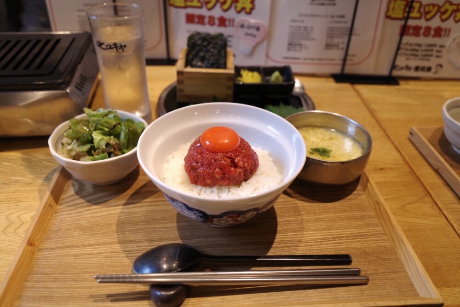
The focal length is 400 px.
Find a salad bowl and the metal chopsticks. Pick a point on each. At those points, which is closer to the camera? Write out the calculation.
Salad bowl: pixel (95, 167), depth ≈ 40.3 cm
Metal chopsticks: pixel (243, 277), depth ≈ 33.3 cm
Comparison: 33.3 < 40.3
Closer: metal chopsticks
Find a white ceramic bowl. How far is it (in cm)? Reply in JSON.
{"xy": [248, 130], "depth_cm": 43.4}
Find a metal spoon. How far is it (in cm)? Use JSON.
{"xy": [191, 256], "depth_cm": 35.1}
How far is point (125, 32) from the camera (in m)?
0.491
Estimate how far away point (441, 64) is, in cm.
68.8
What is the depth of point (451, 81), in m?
0.703
